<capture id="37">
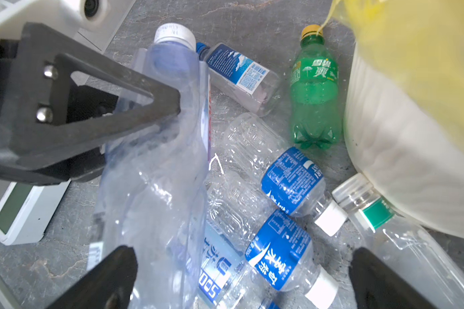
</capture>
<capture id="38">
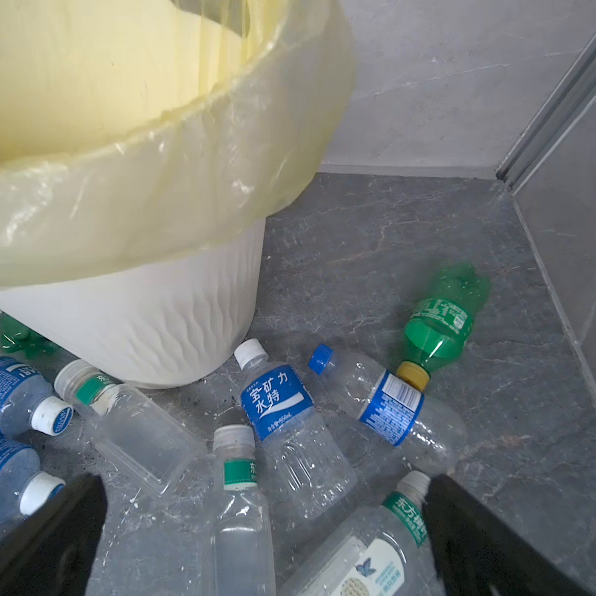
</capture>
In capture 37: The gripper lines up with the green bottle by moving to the right.
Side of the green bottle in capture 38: right.
